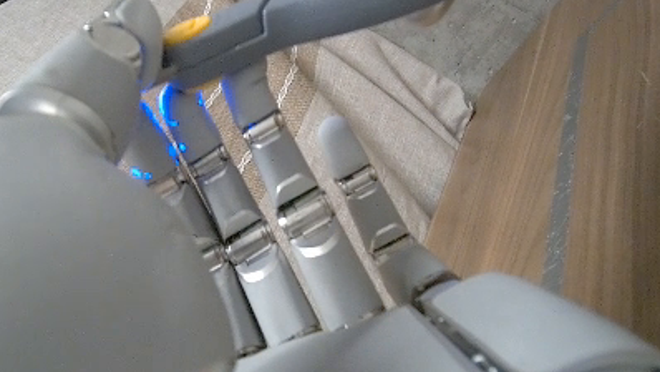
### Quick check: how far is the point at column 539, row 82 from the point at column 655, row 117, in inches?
About 11.0in.

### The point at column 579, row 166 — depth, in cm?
The point at column 579, row 166 sits about 37.7cm away.

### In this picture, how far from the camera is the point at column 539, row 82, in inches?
Its depth is about 23.4in.

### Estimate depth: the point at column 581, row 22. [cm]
It's about 59.4cm away.

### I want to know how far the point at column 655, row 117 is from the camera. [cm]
33.0cm or so.

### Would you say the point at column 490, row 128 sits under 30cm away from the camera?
No

